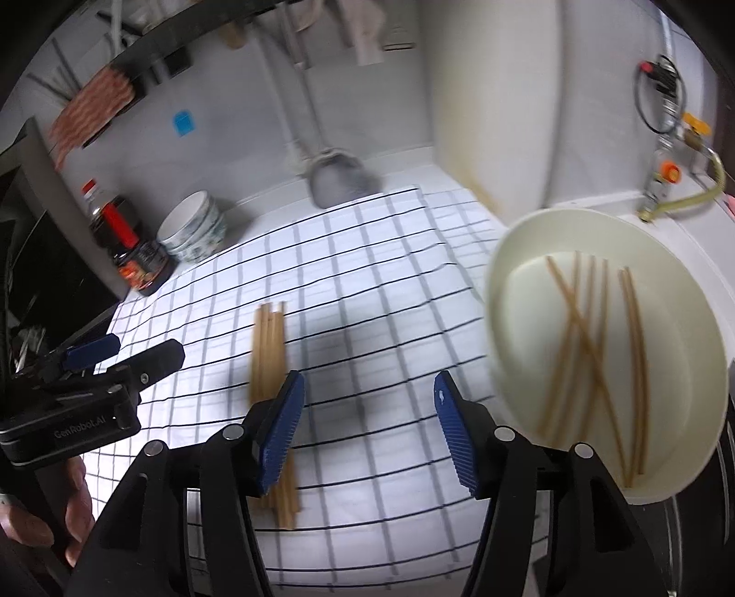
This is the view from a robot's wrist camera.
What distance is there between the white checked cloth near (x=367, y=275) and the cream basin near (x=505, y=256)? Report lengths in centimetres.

16.0 centimeters

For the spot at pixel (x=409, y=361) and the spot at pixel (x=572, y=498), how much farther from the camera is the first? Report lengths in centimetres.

21.3 centimeters

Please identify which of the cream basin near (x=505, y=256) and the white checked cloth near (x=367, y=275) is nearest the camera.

The cream basin

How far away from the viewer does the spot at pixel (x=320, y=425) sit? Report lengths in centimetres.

23.9 centimeters

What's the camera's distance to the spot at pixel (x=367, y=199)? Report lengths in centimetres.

38.9 centimeters

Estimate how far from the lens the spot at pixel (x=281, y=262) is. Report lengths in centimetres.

37.8 centimeters

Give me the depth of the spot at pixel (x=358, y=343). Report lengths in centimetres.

28.3 centimeters

